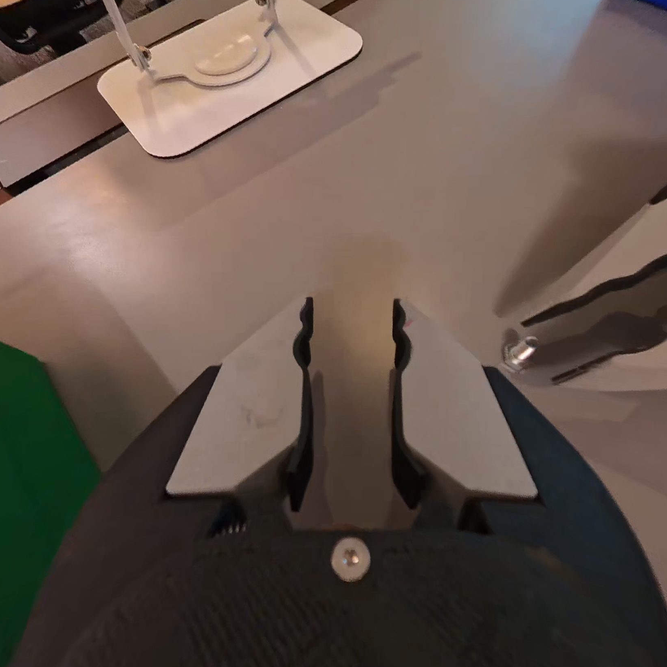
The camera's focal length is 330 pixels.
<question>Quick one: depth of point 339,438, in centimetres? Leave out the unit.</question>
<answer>17.2</answer>
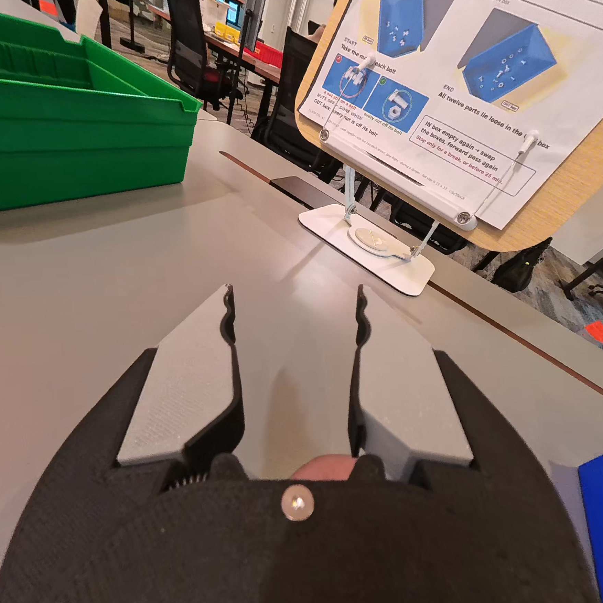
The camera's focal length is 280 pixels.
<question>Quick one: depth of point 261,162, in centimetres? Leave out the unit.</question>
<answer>59.1</answer>
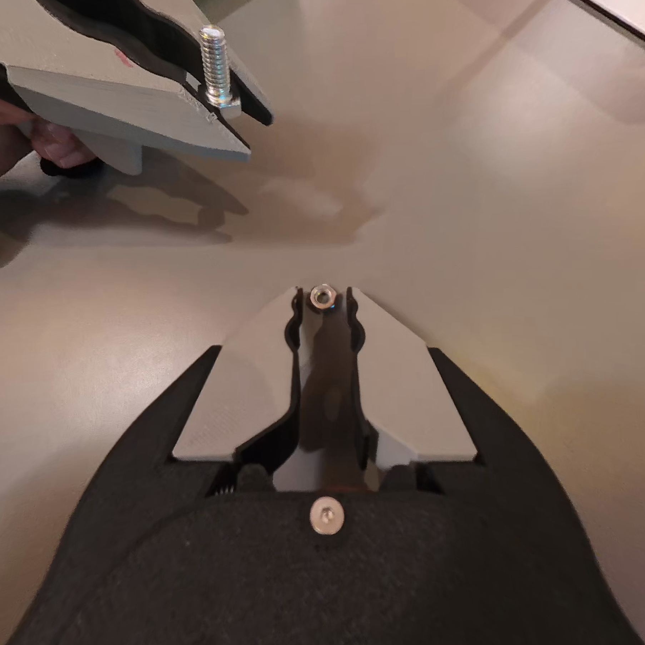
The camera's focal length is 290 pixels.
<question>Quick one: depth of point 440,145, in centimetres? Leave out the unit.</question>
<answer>17.6</answer>
